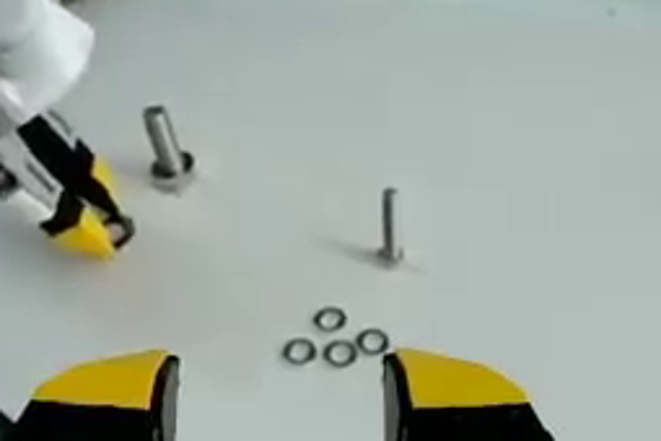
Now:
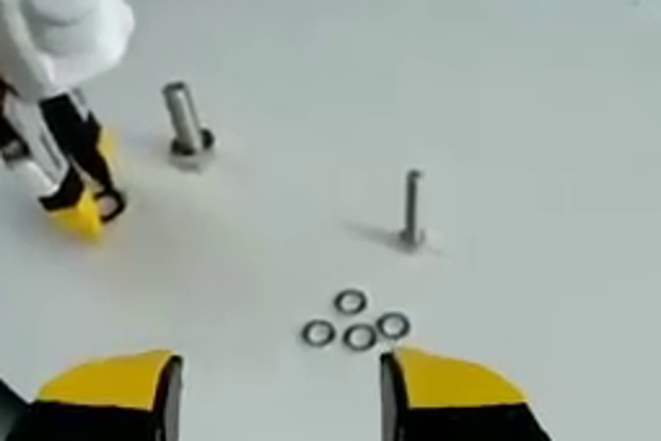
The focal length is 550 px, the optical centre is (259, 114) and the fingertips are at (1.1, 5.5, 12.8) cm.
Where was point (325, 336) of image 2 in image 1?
[306, 353]
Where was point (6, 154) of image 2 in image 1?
out of view
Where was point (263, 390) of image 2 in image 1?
[248, 405]
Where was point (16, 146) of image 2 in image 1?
[2, 176]
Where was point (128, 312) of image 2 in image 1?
[114, 329]
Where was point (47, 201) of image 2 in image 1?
[47, 225]
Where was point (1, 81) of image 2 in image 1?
out of view
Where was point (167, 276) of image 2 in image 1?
[151, 297]
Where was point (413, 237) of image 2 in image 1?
[391, 254]
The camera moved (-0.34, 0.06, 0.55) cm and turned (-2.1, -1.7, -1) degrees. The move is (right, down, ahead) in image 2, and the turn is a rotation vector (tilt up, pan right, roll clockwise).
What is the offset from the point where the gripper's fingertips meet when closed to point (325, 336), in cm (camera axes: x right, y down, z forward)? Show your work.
In image 1: (306, 353)
Lens distortion: too large to triangulate
Depth ~ 28.8 cm
Right of the camera ~ 3.7 cm
Down from the camera ~ 12.4 cm
From the fingertips = (right, down, depth) - fingertips = (3.7, 12.4, 28.8) - (1.1, 5.5, 12.8) = (2.6, 6.9, 16.0) cm
Between the fingers? no
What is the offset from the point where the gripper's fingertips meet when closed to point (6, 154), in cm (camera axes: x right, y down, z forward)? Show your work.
In image 1: out of view, so can't triangulate
Depth ~ 30.5 cm
Right of the camera ~ -15.2 cm
Down from the camera ~ 2.4 cm
From the fingertips = (right, down, depth) - fingertips = (-15.2, 2.4, 30.5) - (1.1, 5.5, 12.8) = (-16.3, -3.1, 17.7) cm
Between the fingers? no
